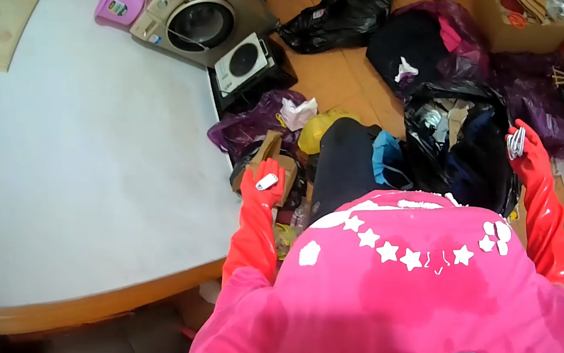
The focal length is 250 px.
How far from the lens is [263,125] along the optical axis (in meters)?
1.72

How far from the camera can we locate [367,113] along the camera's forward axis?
4.469 feet

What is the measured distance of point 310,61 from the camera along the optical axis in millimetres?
1542

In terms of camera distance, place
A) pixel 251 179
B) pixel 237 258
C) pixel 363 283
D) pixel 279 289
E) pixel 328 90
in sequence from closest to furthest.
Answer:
1. pixel 363 283
2. pixel 279 289
3. pixel 237 258
4. pixel 251 179
5. pixel 328 90

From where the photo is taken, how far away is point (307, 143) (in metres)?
1.34

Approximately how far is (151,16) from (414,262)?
1.68 metres

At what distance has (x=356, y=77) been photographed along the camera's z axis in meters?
1.36

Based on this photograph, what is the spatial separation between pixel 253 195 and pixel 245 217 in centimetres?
8.8

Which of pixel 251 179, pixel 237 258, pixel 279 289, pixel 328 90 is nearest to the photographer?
pixel 279 289

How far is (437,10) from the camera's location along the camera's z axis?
2.937ft

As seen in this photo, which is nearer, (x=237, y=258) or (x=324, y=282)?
(x=324, y=282)

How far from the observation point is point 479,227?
20.9 centimetres

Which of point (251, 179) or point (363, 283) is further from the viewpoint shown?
point (251, 179)

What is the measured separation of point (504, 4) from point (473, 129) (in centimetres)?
70.2

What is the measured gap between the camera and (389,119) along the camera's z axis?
1.32 metres

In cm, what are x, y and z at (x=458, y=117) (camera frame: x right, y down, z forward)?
(62.7, -20.4, 73.5)

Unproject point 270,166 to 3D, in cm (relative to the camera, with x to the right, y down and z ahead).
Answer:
(-3.4, -2.8, 72.0)

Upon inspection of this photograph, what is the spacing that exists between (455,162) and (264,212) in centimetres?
60.5

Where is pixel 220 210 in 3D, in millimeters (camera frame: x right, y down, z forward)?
(-380, 211, 1523)

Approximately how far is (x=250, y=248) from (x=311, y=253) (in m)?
0.26

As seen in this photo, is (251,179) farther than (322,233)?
Yes

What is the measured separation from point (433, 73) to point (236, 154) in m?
1.40

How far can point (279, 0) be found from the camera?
5.487ft
